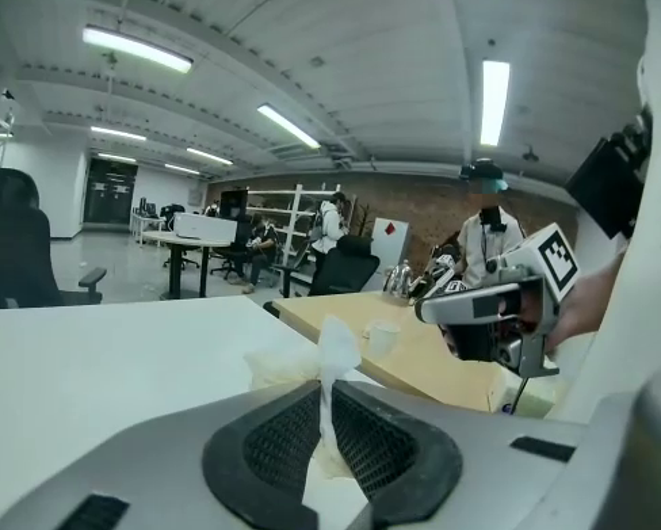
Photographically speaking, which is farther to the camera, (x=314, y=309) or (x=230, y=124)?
(x=230, y=124)

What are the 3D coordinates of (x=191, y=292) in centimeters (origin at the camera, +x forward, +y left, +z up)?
(235.3, 182.4, -33.1)

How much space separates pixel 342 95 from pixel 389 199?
6.370 ft

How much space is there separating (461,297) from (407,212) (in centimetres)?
368.2

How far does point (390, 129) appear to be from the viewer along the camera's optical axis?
2826 mm

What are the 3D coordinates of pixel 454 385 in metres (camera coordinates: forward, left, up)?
(0.399, -0.299, -0.281)

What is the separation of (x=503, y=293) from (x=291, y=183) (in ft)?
16.84

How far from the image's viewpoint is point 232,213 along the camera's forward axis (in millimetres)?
4082

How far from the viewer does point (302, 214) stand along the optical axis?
13.465 feet

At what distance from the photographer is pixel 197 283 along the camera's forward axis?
269.0 centimetres

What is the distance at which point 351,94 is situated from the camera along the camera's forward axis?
223.1cm

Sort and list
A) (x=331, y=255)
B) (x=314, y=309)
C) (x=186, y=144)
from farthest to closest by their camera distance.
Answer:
(x=186, y=144)
(x=331, y=255)
(x=314, y=309)

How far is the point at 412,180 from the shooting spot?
347.3 centimetres

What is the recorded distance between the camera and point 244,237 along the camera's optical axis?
125.20 inches

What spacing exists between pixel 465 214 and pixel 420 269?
1168 mm

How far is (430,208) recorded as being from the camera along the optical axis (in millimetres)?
3311

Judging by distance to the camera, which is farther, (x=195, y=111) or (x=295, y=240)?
(x=295, y=240)

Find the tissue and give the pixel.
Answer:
[333, 344]
